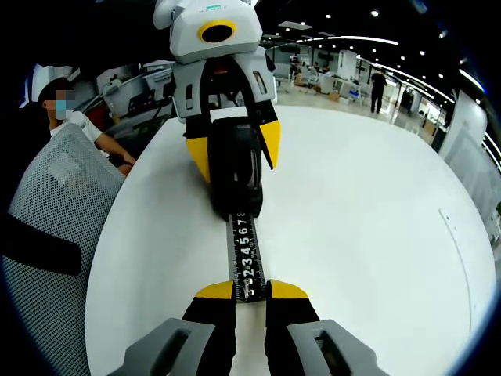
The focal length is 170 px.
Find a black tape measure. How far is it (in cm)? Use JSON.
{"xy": [246, 265], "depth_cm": 12.5}
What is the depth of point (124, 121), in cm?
84.9
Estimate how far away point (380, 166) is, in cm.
25.0
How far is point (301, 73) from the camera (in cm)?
329.4
